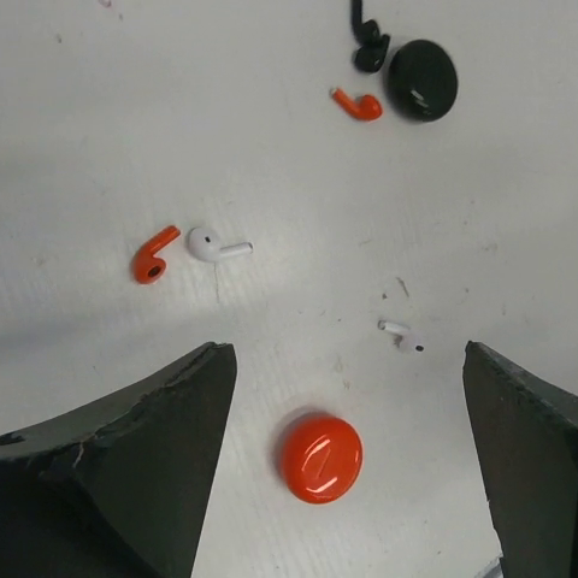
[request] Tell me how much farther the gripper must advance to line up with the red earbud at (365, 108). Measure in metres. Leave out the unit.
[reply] 0.18
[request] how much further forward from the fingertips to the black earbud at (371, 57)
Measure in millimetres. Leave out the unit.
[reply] 205
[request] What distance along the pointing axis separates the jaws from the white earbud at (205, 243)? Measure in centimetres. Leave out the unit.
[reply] 9
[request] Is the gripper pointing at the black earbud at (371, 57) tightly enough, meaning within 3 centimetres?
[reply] yes
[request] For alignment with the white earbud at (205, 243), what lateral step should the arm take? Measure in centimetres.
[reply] left 7
